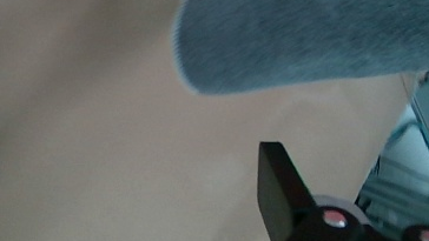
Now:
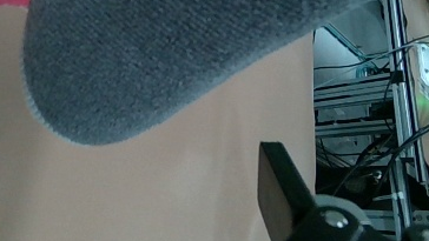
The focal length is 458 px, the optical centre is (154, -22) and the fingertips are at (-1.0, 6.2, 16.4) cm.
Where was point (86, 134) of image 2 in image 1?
[193, 65]
